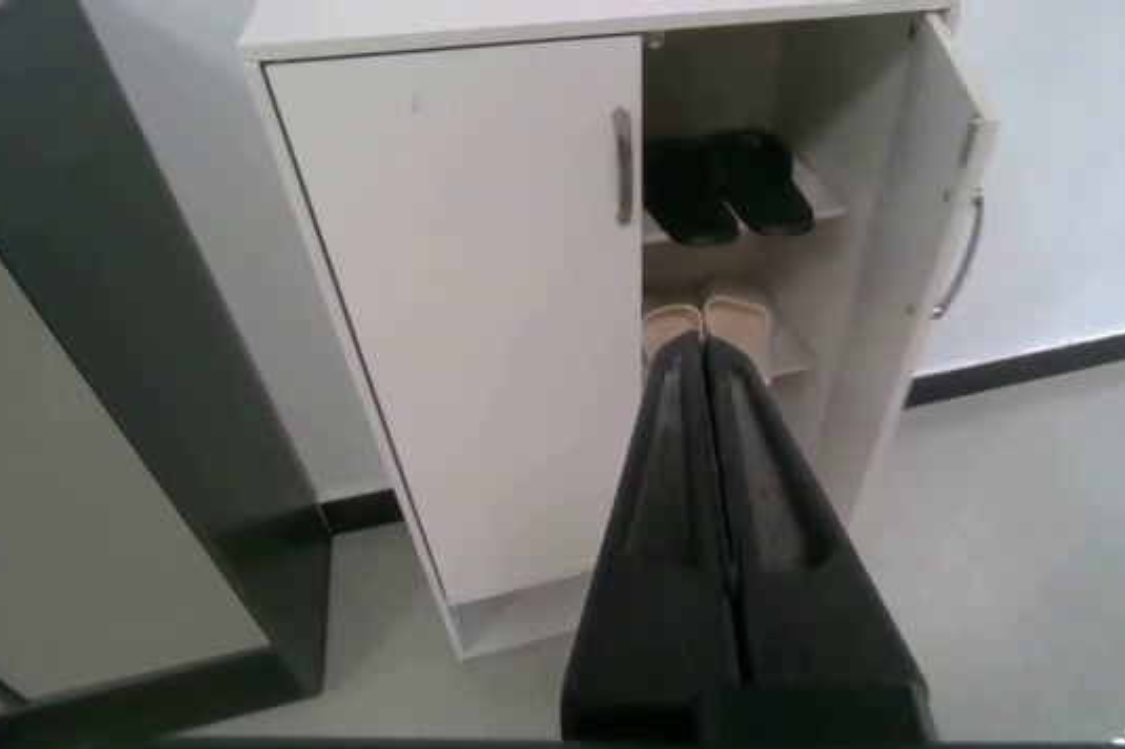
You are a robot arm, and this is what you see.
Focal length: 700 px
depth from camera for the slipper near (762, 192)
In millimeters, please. Roughly 683 millimeters from the viewpoint.
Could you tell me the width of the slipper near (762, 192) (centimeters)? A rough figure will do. Something like 8 centimeters.
